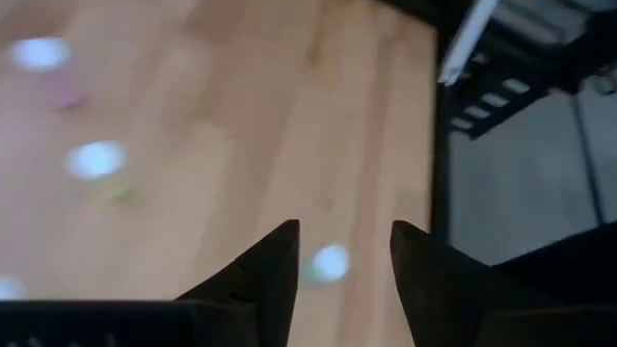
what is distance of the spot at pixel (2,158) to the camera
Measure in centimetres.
27.4 centimetres

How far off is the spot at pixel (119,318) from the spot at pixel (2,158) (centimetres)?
33.1 centimetres

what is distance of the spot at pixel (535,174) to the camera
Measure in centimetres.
175.9 centimetres

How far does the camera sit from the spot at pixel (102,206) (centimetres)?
28.4 centimetres

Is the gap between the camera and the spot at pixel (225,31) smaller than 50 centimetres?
yes

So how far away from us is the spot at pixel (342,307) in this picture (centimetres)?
31.7 centimetres

